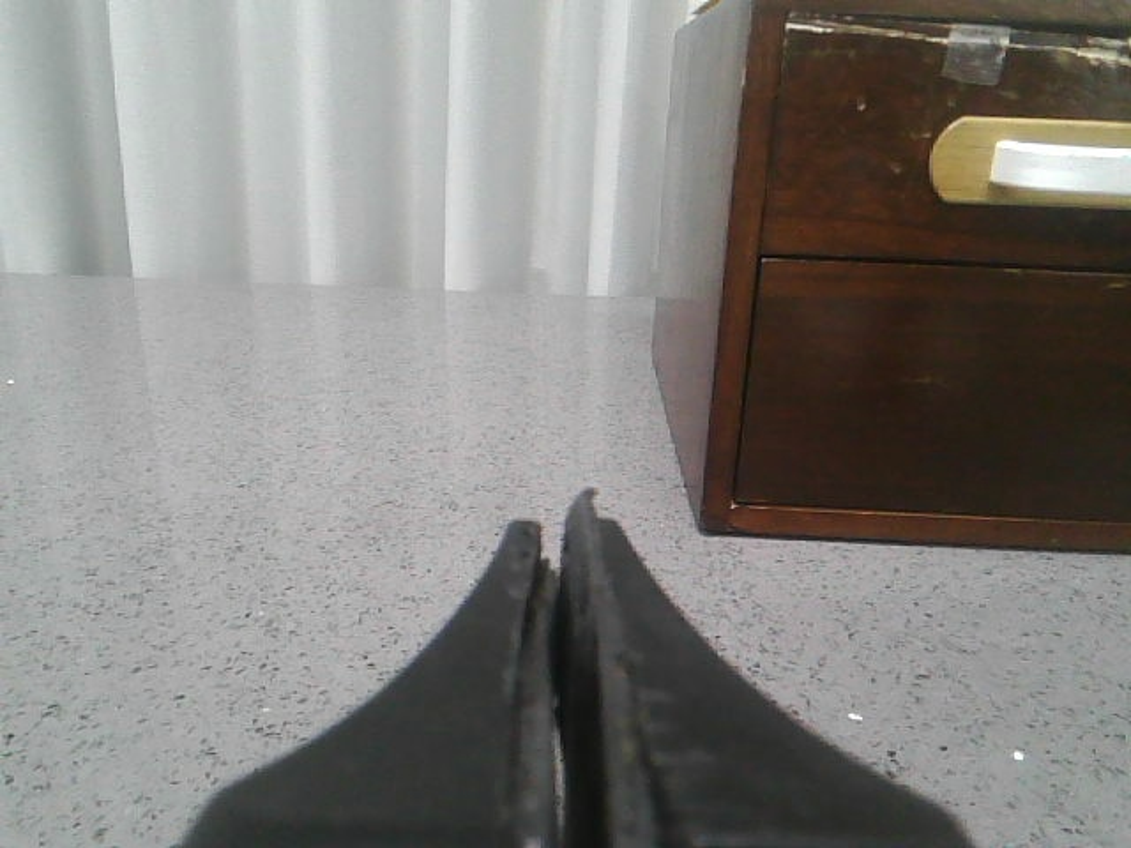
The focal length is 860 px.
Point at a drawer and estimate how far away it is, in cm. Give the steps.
Position in the image: (937, 389)
Endpoints: (931, 513), (943, 268)
Span in the image = sqrt((943 - 931)^2 + (513 - 268)^2) = 245 px
Real span ≈ 9.9 cm
Depth = focal length * real span / span in the image = 860 * 9.9 / 245 = 34.8 cm
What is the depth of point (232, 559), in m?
0.33
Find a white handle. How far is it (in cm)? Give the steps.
Position in the image: (1031, 166)
Endpoints: (1059, 192), (1063, 144)
Span in the image = sqrt((1063 - 1059)^2 + (192 - 144)^2) = 48 px
Real span ≈ 1.5 cm
Depth = focal length * real span / span in the image = 860 * 1.5 / 48 = 26.9 cm
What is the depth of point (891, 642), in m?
0.29
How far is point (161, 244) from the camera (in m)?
0.77
